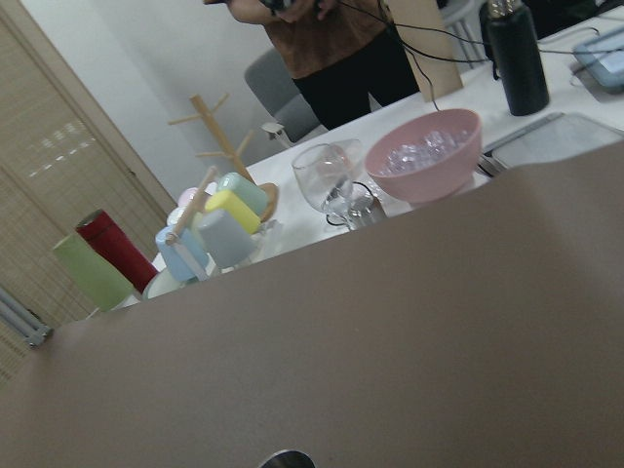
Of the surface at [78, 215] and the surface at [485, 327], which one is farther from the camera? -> The surface at [78, 215]
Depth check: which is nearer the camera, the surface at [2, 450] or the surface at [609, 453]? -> The surface at [609, 453]
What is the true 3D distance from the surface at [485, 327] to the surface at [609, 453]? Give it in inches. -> 5.3 inches
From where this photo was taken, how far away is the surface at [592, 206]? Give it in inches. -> 17.5 inches
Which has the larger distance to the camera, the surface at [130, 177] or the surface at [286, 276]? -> The surface at [130, 177]
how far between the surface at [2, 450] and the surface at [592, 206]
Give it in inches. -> 31.2 inches
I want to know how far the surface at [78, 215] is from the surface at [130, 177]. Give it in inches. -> 13.0 inches
